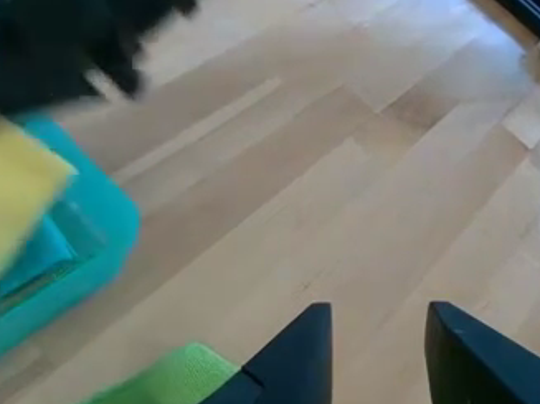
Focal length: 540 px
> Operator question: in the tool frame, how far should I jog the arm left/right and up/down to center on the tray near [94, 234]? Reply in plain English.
The gripper should go 157 mm to the left and 59 mm down.
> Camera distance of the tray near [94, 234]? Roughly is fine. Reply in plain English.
Looks like 344 mm.
